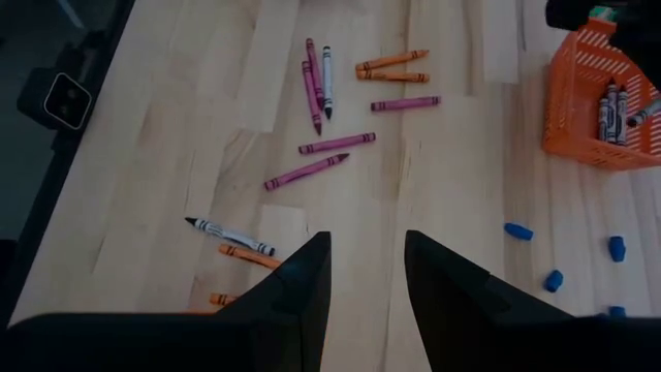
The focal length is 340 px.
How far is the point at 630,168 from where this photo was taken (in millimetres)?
345

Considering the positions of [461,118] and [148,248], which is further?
[461,118]

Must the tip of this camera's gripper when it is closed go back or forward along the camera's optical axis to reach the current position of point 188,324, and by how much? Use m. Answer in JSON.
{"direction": "back", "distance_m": 0.074}

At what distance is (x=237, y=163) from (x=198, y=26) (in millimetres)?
184

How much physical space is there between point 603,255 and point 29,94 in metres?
0.569

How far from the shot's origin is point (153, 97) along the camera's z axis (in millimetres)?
364

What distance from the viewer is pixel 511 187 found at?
1.163 feet

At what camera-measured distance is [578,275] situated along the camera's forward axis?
1.080 feet

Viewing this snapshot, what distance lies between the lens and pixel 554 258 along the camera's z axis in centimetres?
33.4

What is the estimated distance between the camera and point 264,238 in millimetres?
325

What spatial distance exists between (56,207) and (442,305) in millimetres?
384

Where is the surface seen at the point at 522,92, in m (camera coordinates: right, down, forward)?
(0.222, -0.112, 0.391)

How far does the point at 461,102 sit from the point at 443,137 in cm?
5.2

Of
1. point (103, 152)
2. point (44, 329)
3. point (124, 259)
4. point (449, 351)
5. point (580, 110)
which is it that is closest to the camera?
point (44, 329)

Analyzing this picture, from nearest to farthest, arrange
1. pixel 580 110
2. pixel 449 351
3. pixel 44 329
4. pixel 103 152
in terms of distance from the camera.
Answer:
1. pixel 44 329
2. pixel 449 351
3. pixel 103 152
4. pixel 580 110

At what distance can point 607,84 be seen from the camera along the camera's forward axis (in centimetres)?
39.6

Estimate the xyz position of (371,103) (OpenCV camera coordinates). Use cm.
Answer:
(4.3, -9.3, 37.5)

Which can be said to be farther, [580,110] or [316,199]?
[580,110]

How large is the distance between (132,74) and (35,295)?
0.780 feet

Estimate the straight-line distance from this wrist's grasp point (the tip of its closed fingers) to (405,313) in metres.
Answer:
0.231

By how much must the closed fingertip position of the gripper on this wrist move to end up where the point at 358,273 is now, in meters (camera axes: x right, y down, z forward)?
(0.014, 0.063, 0.211)

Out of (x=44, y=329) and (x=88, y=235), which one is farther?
(x=88, y=235)

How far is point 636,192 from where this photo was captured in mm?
360

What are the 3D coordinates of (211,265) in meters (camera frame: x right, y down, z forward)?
(-0.114, 0.073, 0.315)

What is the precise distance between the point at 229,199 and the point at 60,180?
0.170m

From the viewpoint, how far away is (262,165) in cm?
34.8

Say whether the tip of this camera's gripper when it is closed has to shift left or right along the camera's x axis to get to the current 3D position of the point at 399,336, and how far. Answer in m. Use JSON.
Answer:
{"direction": "right", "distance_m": 0.050}
